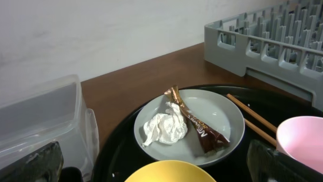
What's the depth to the crumpled white tissue near (165, 126) in inches? Answer in JSON.

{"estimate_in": 12.7}

How far should I advance the hand so its fingertips are level with the grey-white round plate near (226, 113) in inches? Answer in JSON.

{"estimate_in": 8.7}

left or right of the gripper, the crumpled white tissue near (165, 126)? Answer in JSON.

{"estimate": "right"}

